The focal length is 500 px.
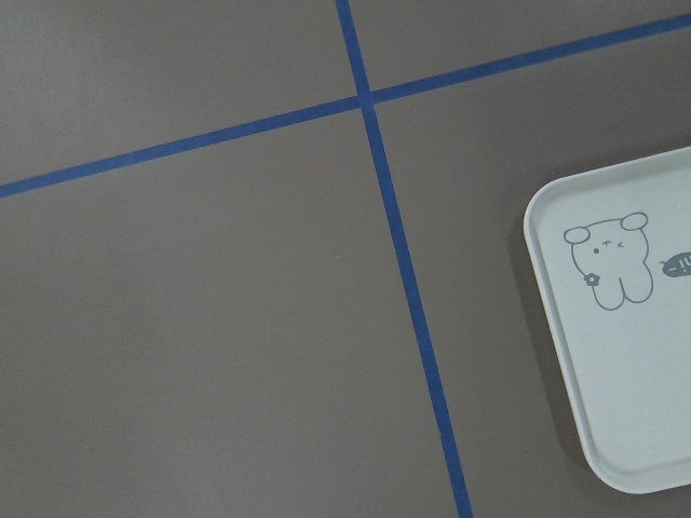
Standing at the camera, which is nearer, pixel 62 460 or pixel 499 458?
pixel 499 458

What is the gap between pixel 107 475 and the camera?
1.237 feet

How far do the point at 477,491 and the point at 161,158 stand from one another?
342 mm

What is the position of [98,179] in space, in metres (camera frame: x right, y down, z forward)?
(-0.194, -0.064, 0.393)

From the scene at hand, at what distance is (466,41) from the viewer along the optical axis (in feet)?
1.242

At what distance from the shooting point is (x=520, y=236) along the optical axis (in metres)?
0.366

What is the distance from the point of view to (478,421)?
14.15 inches

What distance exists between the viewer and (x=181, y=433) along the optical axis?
375 millimetres

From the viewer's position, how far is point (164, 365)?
0.379 meters

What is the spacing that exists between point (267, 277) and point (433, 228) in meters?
0.129

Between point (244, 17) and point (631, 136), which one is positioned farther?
point (244, 17)

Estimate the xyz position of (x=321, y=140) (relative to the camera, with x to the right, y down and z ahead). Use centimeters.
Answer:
(-1.9, -9.2, 38.2)

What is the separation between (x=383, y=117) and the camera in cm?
37.9

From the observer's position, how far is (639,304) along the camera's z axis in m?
0.354

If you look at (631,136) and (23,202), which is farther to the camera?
(23,202)

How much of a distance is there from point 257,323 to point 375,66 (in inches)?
8.44

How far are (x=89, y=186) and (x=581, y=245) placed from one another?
375 mm

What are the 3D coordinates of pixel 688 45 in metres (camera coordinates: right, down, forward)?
(0.251, -0.159, 0.366)

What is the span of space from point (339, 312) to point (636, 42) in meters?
0.297

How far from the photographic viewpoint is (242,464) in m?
0.370

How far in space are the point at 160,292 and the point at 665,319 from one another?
1.208 ft
